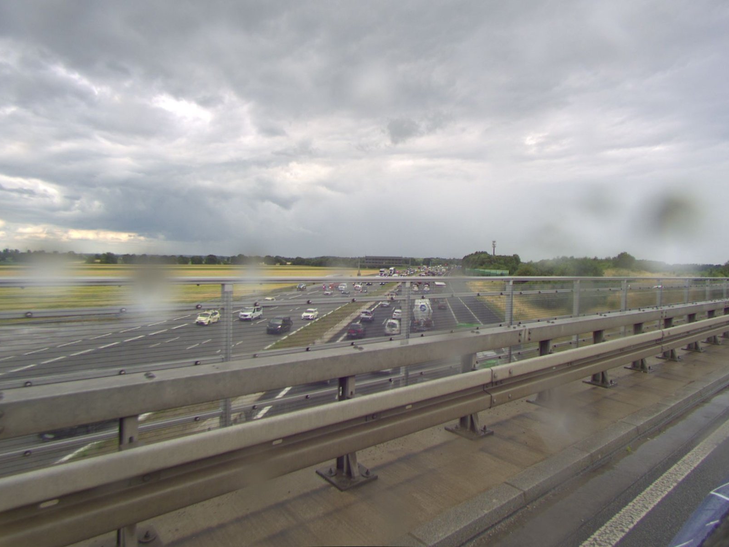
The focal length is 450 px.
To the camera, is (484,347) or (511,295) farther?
(484,347)

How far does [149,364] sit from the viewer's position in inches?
1505

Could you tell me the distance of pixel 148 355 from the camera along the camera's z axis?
4132 cm

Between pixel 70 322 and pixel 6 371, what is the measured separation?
4082 cm

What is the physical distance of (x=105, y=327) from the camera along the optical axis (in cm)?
297

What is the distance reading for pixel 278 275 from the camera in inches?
146

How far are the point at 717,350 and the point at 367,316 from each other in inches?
2273

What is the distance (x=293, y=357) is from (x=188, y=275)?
116 ft

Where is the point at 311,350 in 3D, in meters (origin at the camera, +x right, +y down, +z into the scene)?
(-5.02, 7.08, 43.18)

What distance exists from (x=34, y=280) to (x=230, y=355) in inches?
1668

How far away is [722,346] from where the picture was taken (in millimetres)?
8422

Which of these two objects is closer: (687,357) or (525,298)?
(525,298)

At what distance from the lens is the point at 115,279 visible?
2.95 m

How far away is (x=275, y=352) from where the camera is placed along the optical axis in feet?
134

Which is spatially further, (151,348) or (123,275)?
(151,348)

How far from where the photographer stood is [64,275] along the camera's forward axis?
9.16 ft

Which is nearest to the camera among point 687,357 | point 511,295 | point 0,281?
point 0,281

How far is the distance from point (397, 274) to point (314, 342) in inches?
1613

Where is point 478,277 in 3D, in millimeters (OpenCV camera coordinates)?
(1386, 42, 5522)

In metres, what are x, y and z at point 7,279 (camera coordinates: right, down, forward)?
(-2.06, 0.03, 2.59)

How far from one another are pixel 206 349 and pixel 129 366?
28.2 ft

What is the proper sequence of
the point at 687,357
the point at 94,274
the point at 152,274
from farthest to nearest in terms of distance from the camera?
the point at 687,357 > the point at 152,274 > the point at 94,274

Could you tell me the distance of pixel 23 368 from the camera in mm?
35469
